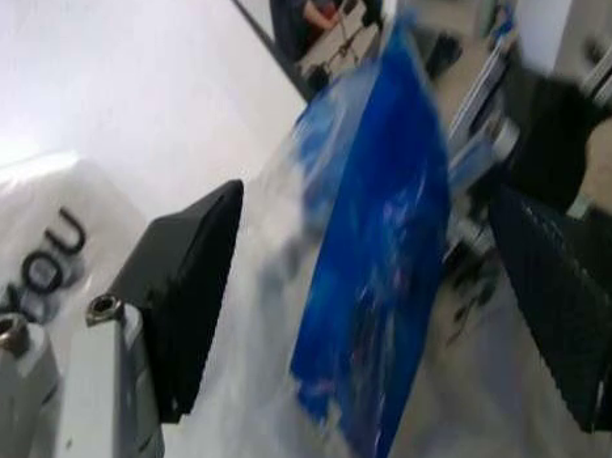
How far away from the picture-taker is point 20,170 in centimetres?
36.5

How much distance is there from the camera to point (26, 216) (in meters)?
0.36

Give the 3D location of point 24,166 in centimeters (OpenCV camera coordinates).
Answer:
(-23.6, -4.0, 36.8)

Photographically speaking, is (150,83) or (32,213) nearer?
(32,213)

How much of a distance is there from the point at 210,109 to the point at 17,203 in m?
0.24

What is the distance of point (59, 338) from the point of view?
0.36m

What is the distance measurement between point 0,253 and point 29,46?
6.47 inches

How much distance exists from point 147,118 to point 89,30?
0.09 metres

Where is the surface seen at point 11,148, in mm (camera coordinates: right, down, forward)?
(-256, -53, 381)

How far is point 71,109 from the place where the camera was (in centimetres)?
42.7

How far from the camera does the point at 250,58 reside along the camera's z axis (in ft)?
2.04

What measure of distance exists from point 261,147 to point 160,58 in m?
0.15

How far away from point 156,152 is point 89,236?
117 millimetres

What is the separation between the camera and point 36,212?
36.3 centimetres

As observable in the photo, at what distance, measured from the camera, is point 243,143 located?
56.6 centimetres

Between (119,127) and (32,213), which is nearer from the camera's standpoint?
(32,213)

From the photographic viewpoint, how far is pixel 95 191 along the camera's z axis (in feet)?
1.29

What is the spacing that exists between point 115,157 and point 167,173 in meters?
0.06

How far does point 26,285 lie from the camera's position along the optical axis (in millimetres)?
351

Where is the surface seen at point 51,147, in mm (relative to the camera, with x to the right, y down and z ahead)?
(-235, -57, 405)
